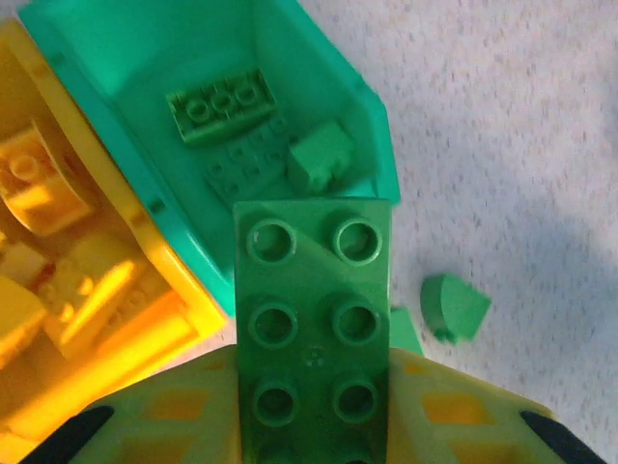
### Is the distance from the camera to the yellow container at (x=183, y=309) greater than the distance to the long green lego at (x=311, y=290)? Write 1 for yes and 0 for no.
1

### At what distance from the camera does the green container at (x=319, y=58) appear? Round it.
19 centimeters.

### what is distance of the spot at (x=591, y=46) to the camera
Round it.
30 centimeters.

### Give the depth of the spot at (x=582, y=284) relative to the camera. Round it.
25 centimeters.

